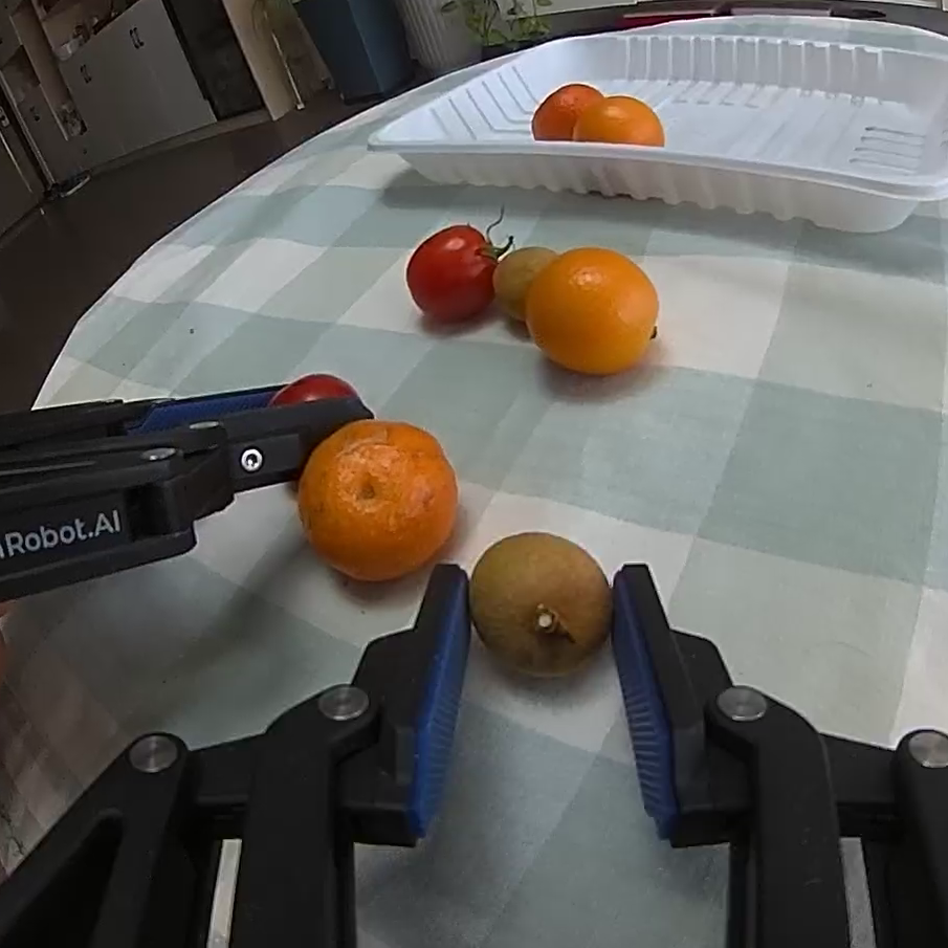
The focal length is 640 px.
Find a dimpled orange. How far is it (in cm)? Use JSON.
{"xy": [379, 499], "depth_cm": 13.8}
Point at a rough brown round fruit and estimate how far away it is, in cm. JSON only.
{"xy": [542, 603], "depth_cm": 10.5}
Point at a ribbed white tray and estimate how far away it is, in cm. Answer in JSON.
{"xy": [851, 188], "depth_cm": 17.2}
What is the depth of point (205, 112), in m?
2.860
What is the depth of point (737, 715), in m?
0.074
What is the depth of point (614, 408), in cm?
17.4
